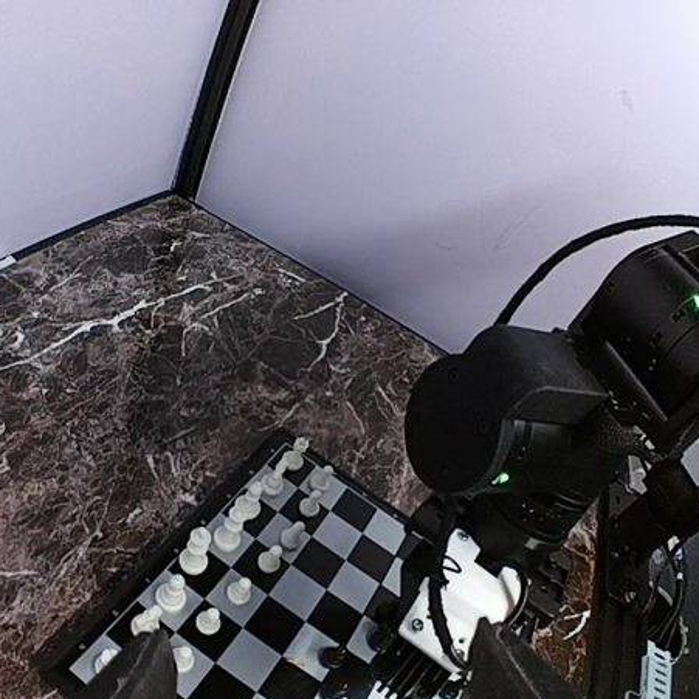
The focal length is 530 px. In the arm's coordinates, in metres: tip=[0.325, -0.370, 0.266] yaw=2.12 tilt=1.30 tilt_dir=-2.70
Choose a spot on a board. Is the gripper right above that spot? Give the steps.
Board: at (253, 682)
Spot straight below the gripper: below the image
Gap right in the image: about 0.043 m
Gap up in the image: about 0.064 m
Image right, in the arm's axes = (cos(yaw), sin(yaw)) = (cos(2.12), sin(2.12)) = (-0.522, 0.853)
Image up, in the arm's axes = (-sin(yaw), cos(yaw)) = (-0.853, -0.522)
Move = gap right * image right + gap up * image up = 0.043 * (-0.522, 0.853) + 0.064 * (-0.853, -0.522) = (-0.077, 0.003) m
Target = tip + move = (0.325, -0.370) + (-0.077, 0.003) = (0.248, -0.367) m
Length of the move = sqrt((-0.077)^2 + 0.003^2) = 0.077 m
Lined up (within 0.02 m)? 0.077 >= 0.02, so no
